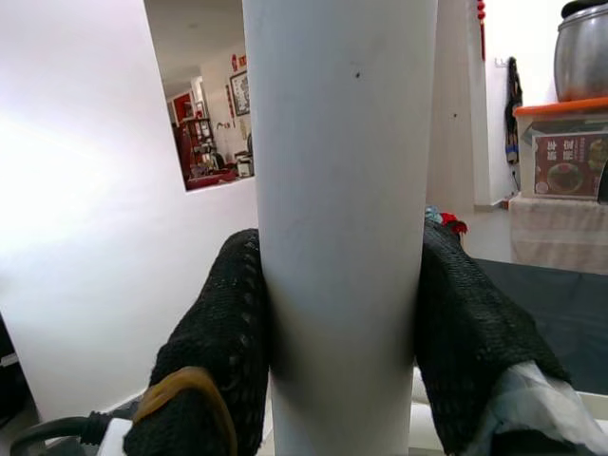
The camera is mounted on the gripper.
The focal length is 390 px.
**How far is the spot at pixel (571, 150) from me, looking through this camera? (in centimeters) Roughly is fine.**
96 cm

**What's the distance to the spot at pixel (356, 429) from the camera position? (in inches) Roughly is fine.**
3 in

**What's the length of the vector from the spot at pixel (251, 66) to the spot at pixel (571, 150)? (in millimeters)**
1137 mm

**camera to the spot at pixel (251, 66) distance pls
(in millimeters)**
67 mm

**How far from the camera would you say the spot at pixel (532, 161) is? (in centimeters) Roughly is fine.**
105 cm

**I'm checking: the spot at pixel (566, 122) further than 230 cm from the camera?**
No

